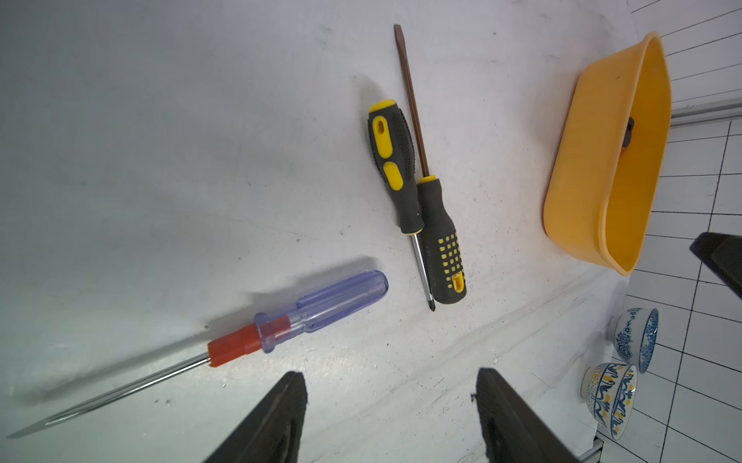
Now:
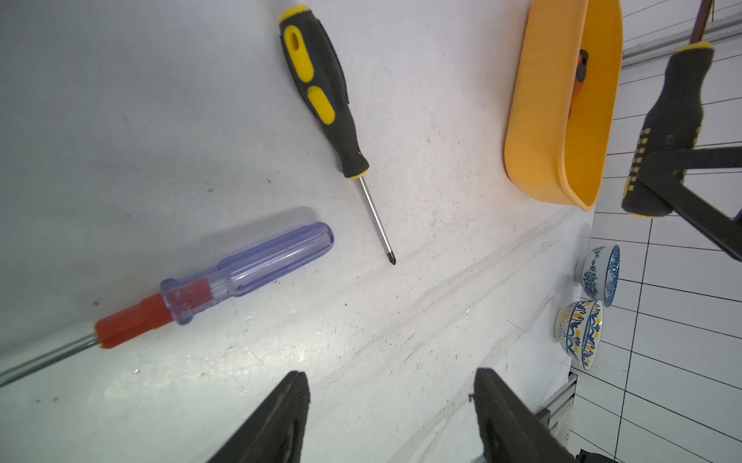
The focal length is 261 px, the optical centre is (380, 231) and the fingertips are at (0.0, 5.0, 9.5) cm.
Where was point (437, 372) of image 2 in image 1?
[460, 419]
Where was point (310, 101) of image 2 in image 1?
[384, 171]
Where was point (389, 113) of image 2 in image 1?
[443, 176]
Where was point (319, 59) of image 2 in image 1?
[398, 142]
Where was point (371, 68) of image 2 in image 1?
[432, 138]
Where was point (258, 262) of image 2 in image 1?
[328, 305]
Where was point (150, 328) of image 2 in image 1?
[244, 353]
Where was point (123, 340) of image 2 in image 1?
[225, 361]
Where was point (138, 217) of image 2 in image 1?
[245, 260]
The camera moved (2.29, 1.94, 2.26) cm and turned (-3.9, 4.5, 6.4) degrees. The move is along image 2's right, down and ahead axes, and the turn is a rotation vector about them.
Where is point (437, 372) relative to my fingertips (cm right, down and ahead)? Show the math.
In image 1: (460, 419)
Lens distortion: small
With the camera's turn undone = (460, 419) rotated by (3.9, -4.5, -6.4) degrees = (453, 381)
Disparity in x = 453 - 437 = 16 px
Pixels from centre = 453 - 380 = 73 px
Depth = (focal length * move right - pixels from centre * move ahead) / disparity = (261 * 2.29 - 73 * 2.26) / 16 = (597.69 - 164.98) / 16 = 432.71 / 16 = 27.0 cm
Right of the camera: about 5.9 cm
Down from the camera: about 13.7 cm
Offset = (right, down, depth) - fingertips = (5.9, 13.7, 27.0) - (0.0, 5.0, 9.5) = (5.9, 8.7, 17.5) cm
Would closing now pinch that exact spot? no
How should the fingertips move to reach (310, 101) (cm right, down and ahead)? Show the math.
In image 1: (384, 171)
Lens distortion: small
With the camera's turn undone = (384, 171) rotated by (3.9, -4.5, -6.4) degrees = (356, 153)
Disparity in y = 153 - 101 = 52 px
Pixels from centre = 153 - 231 = -78 px
Depth = (focal length * move down - pixels from centre * move ahead) / disparity = (261 * 1.94 - (-78) * 2.26) / 52 = (506.34 - (-176.28)) / 52 = 682.62 / 52 = 13.1 cm
Right of the camera: about -3.5 cm
Down from the camera: about -6.2 cm
Offset = (right, down, depth) - fingertips = (-3.5, -6.2, 13.1) - (0.0, 5.0, 9.5) = (-3.5, -11.2, 3.6) cm
Would closing now pinch that exact spot? no
